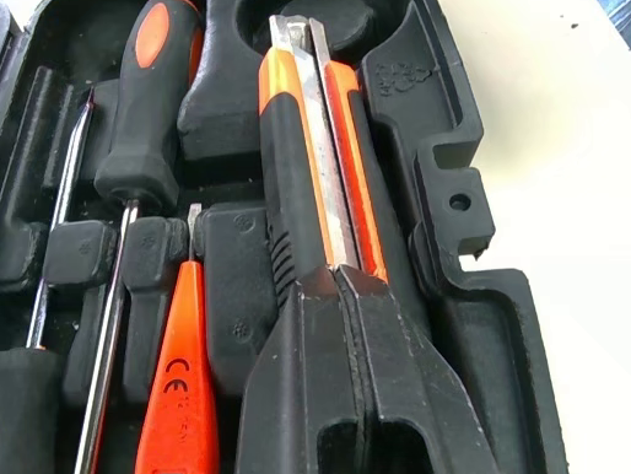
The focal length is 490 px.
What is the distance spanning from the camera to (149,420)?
98 mm

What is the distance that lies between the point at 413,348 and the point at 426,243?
0.151 ft

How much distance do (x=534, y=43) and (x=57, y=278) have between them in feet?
0.534

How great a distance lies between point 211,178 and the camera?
0.466 ft

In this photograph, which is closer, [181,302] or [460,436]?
[460,436]

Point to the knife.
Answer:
(314, 146)

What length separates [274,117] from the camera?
121mm

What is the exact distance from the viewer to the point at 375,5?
6.36 inches

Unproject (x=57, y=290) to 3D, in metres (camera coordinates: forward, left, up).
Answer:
(0.119, 0.065, -0.013)

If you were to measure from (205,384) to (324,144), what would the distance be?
6.2cm

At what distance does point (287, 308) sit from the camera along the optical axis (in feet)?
0.263

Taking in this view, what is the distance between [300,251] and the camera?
4.02 inches

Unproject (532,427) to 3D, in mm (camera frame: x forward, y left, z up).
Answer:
(86, -39, -34)

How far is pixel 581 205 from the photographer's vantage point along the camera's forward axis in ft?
0.441

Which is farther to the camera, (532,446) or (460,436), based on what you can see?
(532,446)

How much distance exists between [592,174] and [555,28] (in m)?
0.060

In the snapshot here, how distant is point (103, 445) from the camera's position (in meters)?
0.104

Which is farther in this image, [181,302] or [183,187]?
[183,187]
